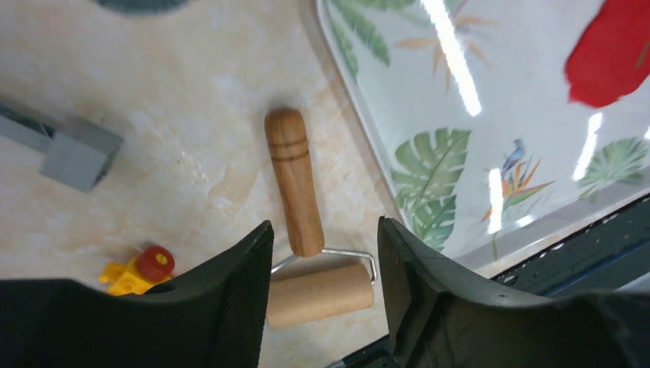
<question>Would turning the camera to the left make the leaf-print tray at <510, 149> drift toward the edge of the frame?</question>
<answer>Yes.</answer>
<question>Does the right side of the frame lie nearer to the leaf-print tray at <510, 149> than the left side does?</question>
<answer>Yes.</answer>
